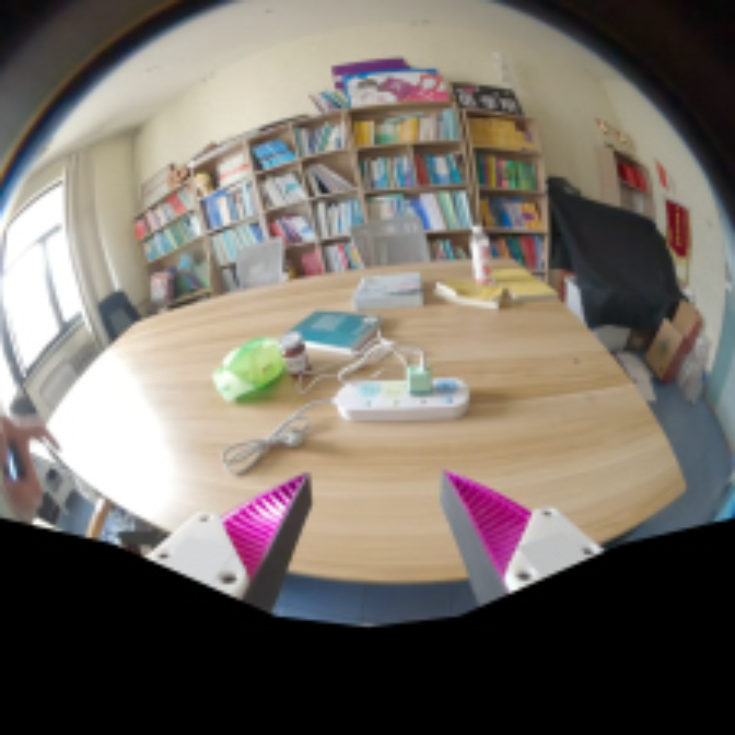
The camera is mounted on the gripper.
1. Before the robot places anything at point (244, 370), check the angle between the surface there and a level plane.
Approximately 45 deg.
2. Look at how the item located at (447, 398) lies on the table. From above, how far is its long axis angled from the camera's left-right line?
Approximately 5 deg.
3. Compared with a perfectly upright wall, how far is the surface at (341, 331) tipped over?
Approximately 89 deg.
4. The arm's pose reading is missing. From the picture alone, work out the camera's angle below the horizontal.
Approximately 35 deg.
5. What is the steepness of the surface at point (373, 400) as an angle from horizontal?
Approximately 4 deg.
